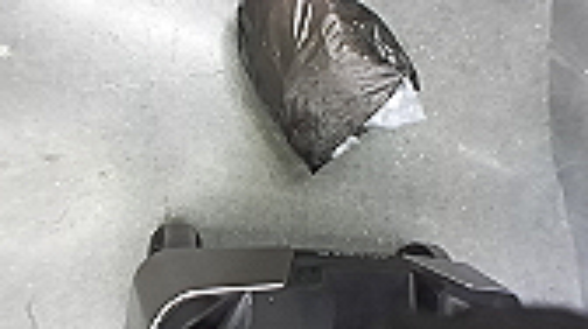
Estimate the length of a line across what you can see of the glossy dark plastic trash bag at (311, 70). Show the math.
Real span ≈ 24.3 cm
Endpoints: (259, 97), (387, 31)
Span in the image = √((387 - 259)² + (97 - 31)²) = 144 px
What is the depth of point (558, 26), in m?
1.105
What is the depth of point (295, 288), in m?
0.410
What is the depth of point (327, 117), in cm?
52.7
